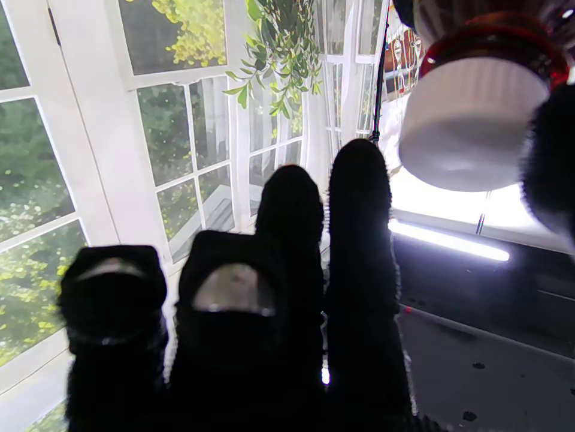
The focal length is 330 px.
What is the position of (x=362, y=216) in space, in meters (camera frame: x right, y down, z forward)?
(0.022, 0.000, 0.101)

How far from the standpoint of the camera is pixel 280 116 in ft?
2.64

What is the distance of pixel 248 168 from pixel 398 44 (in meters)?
1.89

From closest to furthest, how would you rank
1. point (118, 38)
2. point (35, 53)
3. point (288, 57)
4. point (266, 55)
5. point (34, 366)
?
point (35, 53) < point (118, 38) < point (34, 366) < point (266, 55) < point (288, 57)

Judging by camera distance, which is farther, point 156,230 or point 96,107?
point 156,230

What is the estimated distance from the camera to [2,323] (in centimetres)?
40.0

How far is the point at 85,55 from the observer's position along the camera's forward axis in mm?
388

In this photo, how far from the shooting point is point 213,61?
0.57m

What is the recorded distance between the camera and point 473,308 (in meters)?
2.71

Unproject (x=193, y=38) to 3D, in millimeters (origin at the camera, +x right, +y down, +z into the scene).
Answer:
(-153, -287, 513)

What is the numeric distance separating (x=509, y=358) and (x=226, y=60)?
289.0 cm

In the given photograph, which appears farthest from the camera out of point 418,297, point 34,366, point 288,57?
point 418,297

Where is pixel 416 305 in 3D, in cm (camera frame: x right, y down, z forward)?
(108.1, 75.5, 289.4)

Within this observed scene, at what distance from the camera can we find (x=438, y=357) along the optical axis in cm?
251.4

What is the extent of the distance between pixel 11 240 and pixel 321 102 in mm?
818

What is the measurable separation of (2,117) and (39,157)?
5.9cm

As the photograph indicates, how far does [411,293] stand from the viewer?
9.612 feet

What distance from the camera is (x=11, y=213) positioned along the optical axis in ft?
1.21

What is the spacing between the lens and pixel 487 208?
8.328 ft

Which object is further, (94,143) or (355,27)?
(355,27)

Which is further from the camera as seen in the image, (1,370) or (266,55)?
(266,55)

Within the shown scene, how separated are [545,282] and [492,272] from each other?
1.029ft

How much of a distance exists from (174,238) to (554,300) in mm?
2807
